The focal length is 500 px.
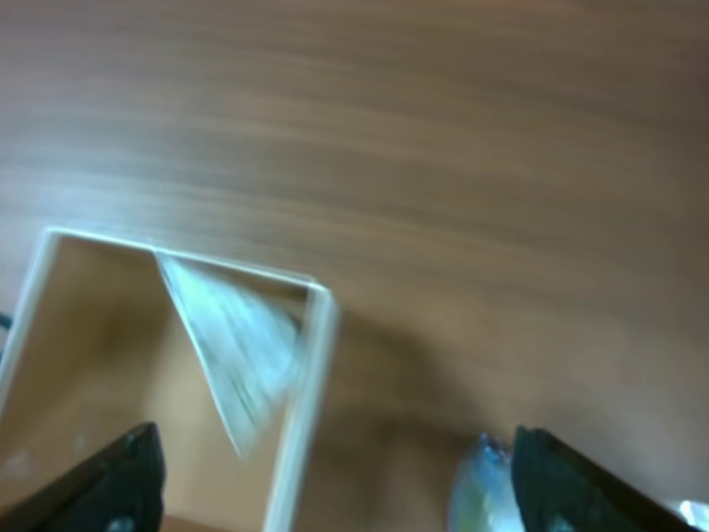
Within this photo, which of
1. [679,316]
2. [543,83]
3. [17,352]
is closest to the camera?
[17,352]

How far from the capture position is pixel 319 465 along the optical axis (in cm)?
37.3

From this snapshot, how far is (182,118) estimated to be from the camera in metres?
0.437

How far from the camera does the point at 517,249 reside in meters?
0.399

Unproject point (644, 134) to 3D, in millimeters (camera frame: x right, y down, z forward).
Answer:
(242, -110, 413)

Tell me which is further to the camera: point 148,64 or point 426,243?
point 148,64

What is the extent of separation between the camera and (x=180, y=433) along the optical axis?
0.381 metres

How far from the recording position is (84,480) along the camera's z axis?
0.067 m

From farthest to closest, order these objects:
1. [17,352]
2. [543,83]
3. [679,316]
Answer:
1. [543,83]
2. [679,316]
3. [17,352]

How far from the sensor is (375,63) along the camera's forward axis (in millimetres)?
438

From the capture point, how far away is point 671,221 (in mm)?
397

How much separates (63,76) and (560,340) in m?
0.492

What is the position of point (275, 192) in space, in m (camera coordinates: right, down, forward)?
(-0.067, -0.062, 0.418)

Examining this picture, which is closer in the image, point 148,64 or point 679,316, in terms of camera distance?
point 679,316

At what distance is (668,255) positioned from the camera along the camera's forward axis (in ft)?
1.286

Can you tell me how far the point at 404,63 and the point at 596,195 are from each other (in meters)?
0.199

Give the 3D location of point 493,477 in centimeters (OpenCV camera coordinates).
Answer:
(8.6, 13.1, 30.5)

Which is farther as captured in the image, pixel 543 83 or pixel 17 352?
pixel 543 83

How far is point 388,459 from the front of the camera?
1.219 ft

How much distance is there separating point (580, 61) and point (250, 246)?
1.067 feet

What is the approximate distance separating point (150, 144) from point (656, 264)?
0.435 metres

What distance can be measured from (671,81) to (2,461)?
57.8 cm

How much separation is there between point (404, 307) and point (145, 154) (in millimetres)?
261
